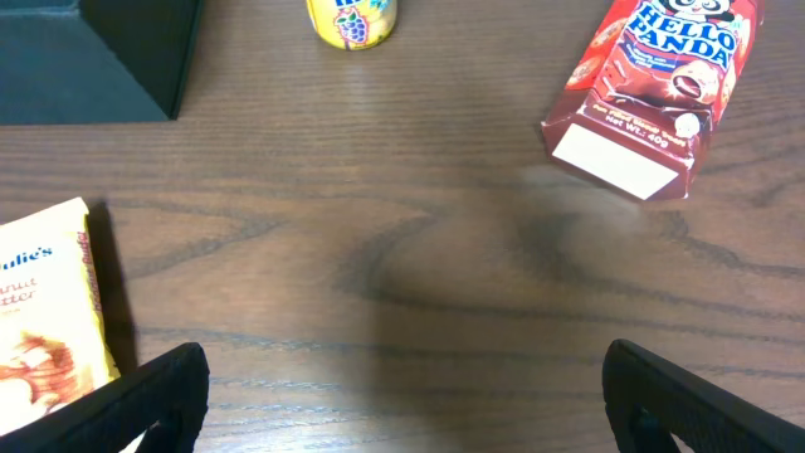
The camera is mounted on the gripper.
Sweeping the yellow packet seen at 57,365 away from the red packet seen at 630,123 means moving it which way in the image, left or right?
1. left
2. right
1
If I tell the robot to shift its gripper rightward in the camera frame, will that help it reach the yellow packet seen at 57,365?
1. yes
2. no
2
